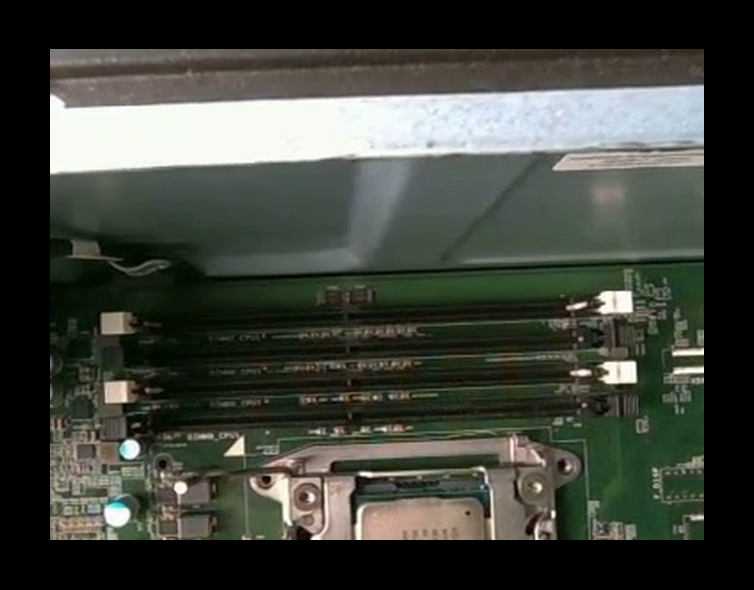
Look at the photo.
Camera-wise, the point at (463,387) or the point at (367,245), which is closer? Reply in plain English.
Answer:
The point at (367,245) is closer to the camera.
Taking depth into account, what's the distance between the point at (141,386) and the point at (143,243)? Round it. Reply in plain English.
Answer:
About 0.05 metres, straight-line.
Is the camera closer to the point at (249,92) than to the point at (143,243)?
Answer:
yep
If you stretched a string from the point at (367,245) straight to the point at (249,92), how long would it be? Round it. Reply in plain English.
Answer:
About 0.11 metres.
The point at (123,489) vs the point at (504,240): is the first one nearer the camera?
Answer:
nope
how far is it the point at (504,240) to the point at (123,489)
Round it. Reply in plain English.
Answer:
About 0.14 metres apart.
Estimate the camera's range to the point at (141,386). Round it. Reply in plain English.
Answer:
Close to 0.21 metres.
